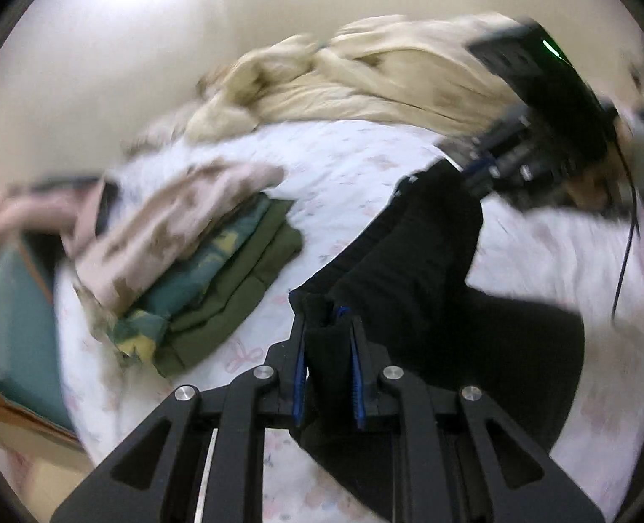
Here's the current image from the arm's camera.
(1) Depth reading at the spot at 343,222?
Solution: approximately 38.9 cm
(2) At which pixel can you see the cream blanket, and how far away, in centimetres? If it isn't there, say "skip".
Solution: 366,80, 56.8 cm
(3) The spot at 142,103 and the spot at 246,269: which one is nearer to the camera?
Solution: the spot at 246,269
